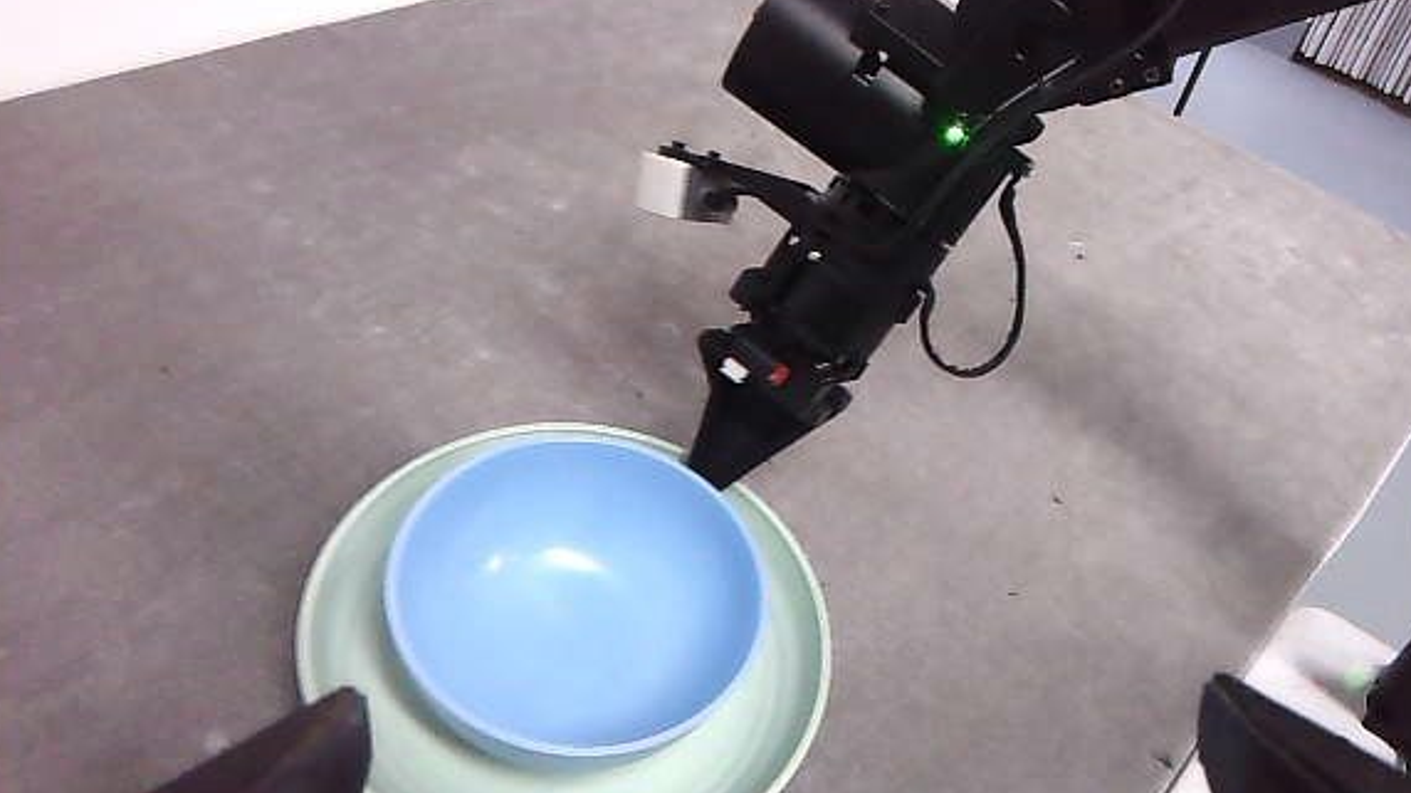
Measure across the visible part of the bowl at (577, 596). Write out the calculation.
Real span ≈ 14.9 cm
Opposite edges: (386, 600), (762, 600)
Span in pixels = 762 − 386 = 376 px
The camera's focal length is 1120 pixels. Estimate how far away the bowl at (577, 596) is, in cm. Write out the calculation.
Depth = focal length × real span / span in pixels = 1120 × 14.9 / 376 = 44.4 cm
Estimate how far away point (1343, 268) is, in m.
0.869
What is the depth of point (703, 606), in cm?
48.5
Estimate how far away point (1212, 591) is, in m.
0.596
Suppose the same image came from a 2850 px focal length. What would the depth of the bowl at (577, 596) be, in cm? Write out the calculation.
Depth = focal length × real span / span in pixels = 2850 × 14.9 / 376 = 112.9 cm
